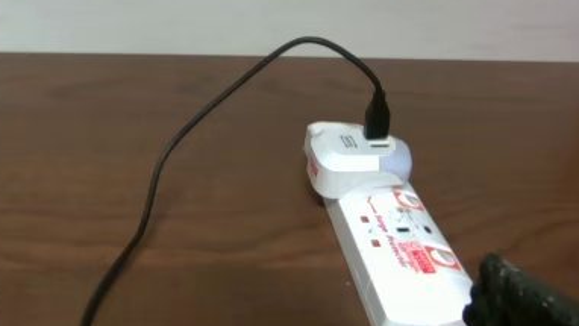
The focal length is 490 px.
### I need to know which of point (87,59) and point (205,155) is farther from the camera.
Point (87,59).

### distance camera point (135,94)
49.1 centimetres.

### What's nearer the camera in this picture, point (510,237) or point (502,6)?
Point (510,237).

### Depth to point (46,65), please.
52.8 centimetres.

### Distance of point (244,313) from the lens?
29.1 centimetres.

